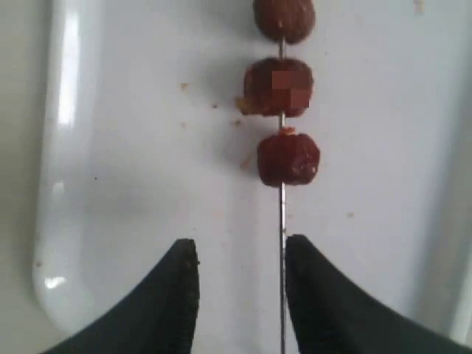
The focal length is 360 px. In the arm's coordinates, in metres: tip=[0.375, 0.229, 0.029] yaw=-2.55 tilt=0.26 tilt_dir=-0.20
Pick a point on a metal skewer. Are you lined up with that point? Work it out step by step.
Metal skewer: at (282, 195)
Where the gripper would land: (254, 221)
Error right in the image ≈ 0.012 m
Error up in the image ≈ 0.014 m
Image right, in the arm's axes = (cos(yaw), sin(yaw)) = (cos(-2.55), sin(-2.55)) = (-0.830, -0.558)
Image up, in the arm's axes = (-sin(yaw), cos(yaw)) = (0.558, -0.830)
Move = error right * image right + error up * image up = 0.012 * (-0.830, -0.558) + 0.014 * (0.558, -0.830) = (-0.002, -0.018) m
New position = tip + move = (0.375, 0.229) + (-0.002, -0.018) = (0.373, 0.211) m
Distance to move = sqrt((-0.002)^2 + (-0.018)^2) = 0.018 m
Lined up (within 0.02 m)? 0.018 < 0.02, so yes
